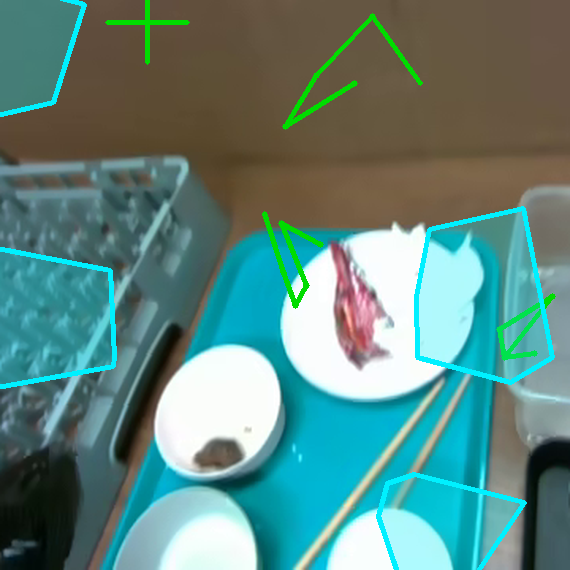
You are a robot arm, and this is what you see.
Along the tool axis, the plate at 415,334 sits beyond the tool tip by 34.4 cm.
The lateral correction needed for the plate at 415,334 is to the right.
